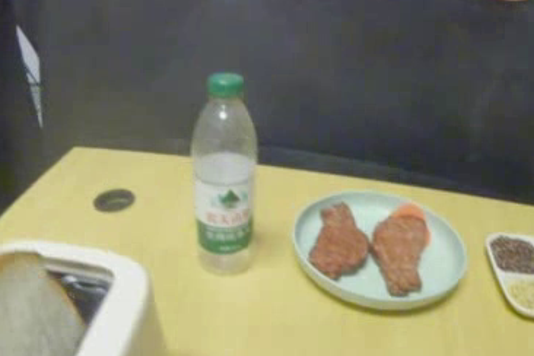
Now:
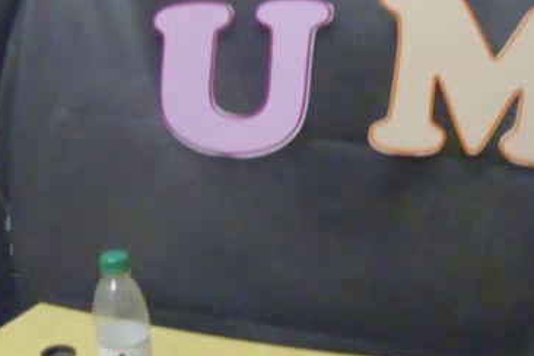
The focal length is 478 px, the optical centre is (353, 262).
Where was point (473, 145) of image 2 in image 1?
out of view
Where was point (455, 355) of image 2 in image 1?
[512, 199]
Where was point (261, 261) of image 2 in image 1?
[328, 95]
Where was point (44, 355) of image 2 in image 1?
[97, 203]
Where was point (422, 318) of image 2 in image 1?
[486, 161]
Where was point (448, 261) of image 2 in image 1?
[520, 108]
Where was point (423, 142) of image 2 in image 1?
out of view
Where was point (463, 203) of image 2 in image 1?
out of view
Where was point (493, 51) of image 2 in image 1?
out of view
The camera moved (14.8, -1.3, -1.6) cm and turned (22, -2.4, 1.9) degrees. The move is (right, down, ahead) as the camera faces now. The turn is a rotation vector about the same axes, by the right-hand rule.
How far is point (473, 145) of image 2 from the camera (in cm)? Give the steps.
Same point in image 1: out of view, so can't triangulate
Depth ≈ 74.3 cm
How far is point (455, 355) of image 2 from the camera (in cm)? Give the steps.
Same point in image 1: (512, 199)
Lens distortion: too large to triangulate
Depth ≈ 85.3 cm
